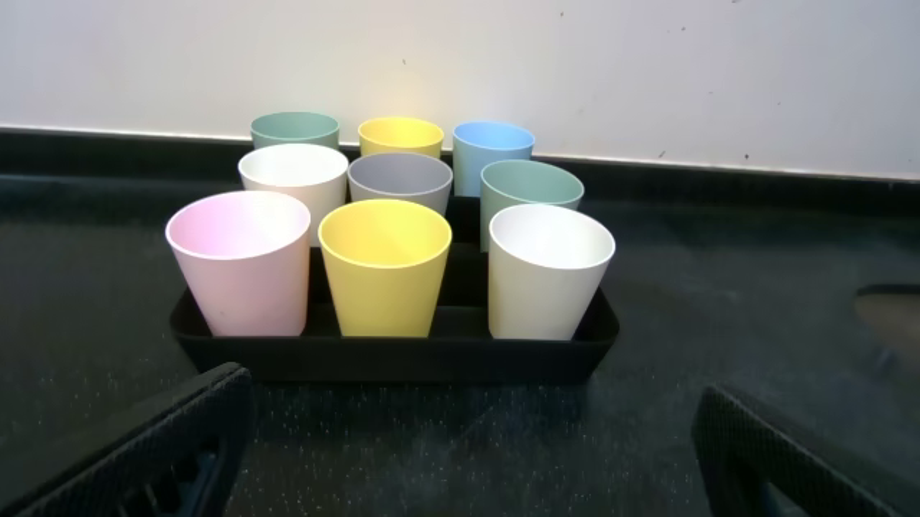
> If I exchange the positions of the yellow cup at <384, 236> and the pink cup at <237, 239>, which way does the yellow cup at <384, 236> travel in this photo, left or right?
(a) left (b) right
(a) left
> For the shortest reach from an image edge to the pink cup at <237, 239>, should the arm enter from the left or right edge?
(a) left (b) right
(a) left
